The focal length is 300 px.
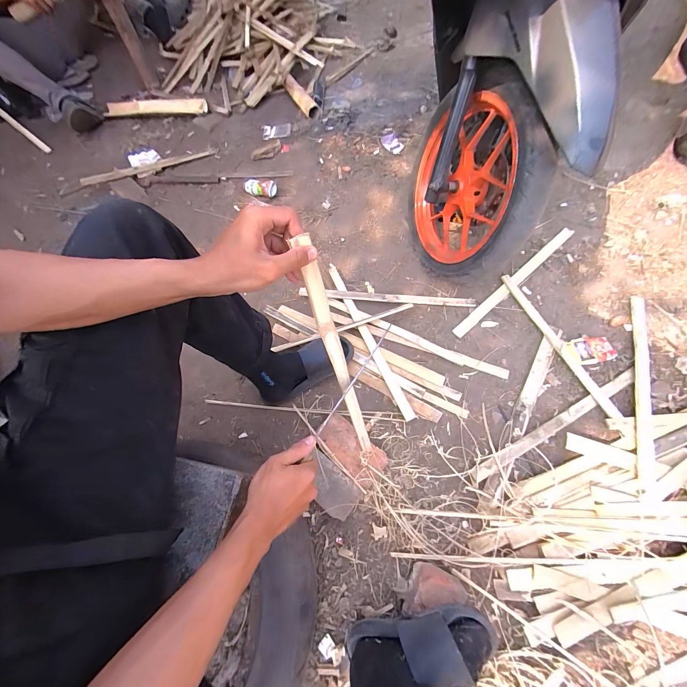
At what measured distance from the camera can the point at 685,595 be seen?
54.8 centimetres

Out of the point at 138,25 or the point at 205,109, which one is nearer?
the point at 205,109

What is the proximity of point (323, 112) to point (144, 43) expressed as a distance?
1.381 m

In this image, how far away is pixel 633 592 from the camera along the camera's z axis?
21.41 inches

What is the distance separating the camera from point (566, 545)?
58.9cm

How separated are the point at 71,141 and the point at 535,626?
2.381 m

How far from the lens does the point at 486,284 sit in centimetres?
92.7

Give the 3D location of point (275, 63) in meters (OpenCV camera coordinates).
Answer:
(-0.342, -1.400, 1.521)

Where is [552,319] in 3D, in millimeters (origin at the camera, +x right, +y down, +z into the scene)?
(607, -71, 882)

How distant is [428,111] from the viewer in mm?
1343

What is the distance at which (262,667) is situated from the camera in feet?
1.456

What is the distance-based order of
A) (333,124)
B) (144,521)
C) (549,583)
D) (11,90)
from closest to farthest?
(144,521)
(549,583)
(333,124)
(11,90)

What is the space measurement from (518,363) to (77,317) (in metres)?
0.899

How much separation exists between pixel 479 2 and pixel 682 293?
935 mm

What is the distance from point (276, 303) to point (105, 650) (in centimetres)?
78.6

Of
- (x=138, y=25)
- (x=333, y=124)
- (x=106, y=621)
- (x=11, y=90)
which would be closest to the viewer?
(x=106, y=621)

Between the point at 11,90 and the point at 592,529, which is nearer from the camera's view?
the point at 592,529

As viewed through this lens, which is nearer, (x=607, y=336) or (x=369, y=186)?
(x=607, y=336)

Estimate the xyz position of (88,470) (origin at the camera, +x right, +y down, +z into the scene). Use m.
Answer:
(-0.281, 0.140, 0.335)

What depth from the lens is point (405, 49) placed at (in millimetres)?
1714

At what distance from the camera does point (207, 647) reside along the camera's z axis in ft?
0.855

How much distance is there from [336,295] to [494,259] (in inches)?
16.94

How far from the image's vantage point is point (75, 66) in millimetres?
1718
